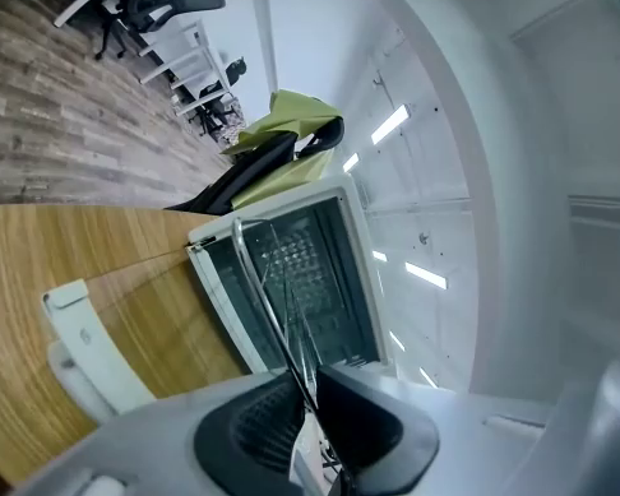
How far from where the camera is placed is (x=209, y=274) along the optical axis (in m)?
0.275

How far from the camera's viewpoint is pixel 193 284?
0.886 ft

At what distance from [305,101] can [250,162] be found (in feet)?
0.960

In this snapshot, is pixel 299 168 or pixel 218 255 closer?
pixel 218 255

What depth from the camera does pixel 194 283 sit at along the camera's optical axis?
0.274 m

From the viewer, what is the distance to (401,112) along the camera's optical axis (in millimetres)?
2463

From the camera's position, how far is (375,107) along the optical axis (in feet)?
11.070

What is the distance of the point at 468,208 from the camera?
2.412m

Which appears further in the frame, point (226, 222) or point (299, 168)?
point (299, 168)

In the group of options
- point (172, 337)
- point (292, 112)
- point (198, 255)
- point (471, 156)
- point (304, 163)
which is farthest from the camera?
point (471, 156)

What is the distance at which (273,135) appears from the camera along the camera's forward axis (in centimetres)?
46.8

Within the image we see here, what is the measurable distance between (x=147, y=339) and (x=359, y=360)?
14.50 inches

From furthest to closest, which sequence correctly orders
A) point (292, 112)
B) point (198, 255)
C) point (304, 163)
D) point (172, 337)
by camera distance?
point (304, 163), point (292, 112), point (198, 255), point (172, 337)

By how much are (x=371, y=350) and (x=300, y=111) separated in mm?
653

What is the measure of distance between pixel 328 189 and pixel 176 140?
106.01 inches

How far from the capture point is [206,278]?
0.265 metres

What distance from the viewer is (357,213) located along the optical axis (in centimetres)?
28.2

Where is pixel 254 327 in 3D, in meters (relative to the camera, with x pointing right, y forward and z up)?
(-0.106, 0.337, -0.148)

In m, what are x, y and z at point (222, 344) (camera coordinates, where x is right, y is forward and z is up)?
(-0.145, 0.276, -0.157)

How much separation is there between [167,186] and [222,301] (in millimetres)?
1880

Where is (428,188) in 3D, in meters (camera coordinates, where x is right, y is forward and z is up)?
(2.098, 3.149, 1.125)

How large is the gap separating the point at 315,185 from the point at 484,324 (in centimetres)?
196.1

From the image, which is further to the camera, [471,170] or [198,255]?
[471,170]
